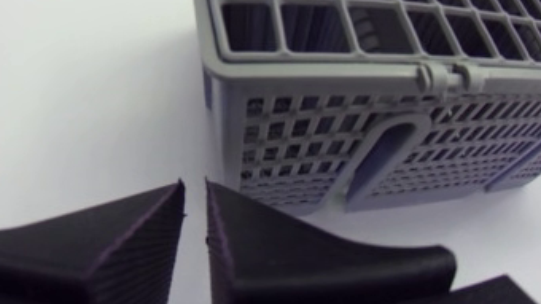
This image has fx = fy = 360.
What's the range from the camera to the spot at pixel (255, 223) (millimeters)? 73 mm from the camera.
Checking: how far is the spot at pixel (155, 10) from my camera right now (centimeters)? Estimated at 23.8 cm.
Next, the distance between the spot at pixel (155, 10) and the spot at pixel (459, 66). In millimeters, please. I get 212 mm.
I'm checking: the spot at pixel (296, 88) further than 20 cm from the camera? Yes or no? no
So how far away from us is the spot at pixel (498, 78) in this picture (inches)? Somewhere near 4.0 in.
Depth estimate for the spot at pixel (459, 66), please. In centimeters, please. I'd say 10.3 cm.
